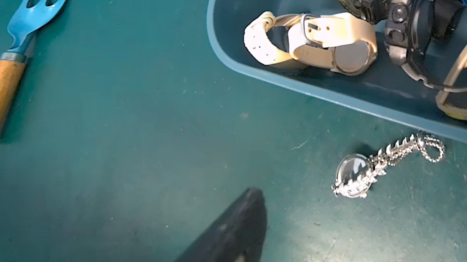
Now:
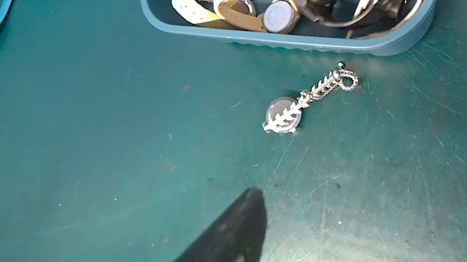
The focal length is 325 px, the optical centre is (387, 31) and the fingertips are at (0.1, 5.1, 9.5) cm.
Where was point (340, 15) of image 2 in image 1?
[426, 64]
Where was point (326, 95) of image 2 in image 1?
[403, 158]
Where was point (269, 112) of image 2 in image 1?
[339, 172]
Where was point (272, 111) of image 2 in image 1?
[342, 170]
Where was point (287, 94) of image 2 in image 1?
[358, 148]
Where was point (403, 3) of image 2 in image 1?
out of view
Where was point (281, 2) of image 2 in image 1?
[361, 43]
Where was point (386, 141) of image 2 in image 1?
out of view
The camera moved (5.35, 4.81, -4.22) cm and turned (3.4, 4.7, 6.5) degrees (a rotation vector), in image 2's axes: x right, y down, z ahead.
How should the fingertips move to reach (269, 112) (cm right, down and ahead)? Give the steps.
Match in image 1: (339, 172)
Lens distortion: small
Corrected for the turn = (339, 172) rotated by (-3.4, -4.7, -6.5) degrees = (328, 204)
Shift in y = 204 − 112 = 92 px
Pixels from centre = 204 − 31 = 173 px
Depth = (focal length × move down − pixels from centre × move ahead) / shift = (325 × 4.81 − 173 × (-4.22)) / 92 = (1563.25 − (-730.06)) / 92 = 2293.31 / 92 = 24.9 cm
Right of the camera ≈ -9.0 cm
Down from the camera ≈ 5.8 cm
Offset = (right, down, depth) − fingertips = (-9.0, 5.8, 24.9) − (0.1, 5.1, 9.5) = (-9.1, 0.7, 15.4) cm
Between the fingers? no
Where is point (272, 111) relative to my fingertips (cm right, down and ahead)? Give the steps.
Match in image 1: (342, 170)
Lens distortion: small
Corrected for the turn = (342, 170) rotated by (-3.4, -4.7, -6.5) degrees = (331, 201)
Shift in y = 201 − 111 = 90 px
Pixels from centre = 201 − 31 = 170 px
Depth = (focal length × move down − pixels from centre × move ahead) / shift = (325 × 4.81 − 170 × (-4.22)) / 90 = (1563.25 − (-717.4)) / 90 = 2280.65 / 90 = 25.3 cm
Right of the camera ≈ -9.0 cm
Down from the camera ≈ 5.8 cm
Offset = (right, down, depth) − fingertips = (-9.0, 5.8, 25.3) − (0.1, 5.1, 9.5) = (-9.1, 0.7, 15.8) cm
Between the fingers? no
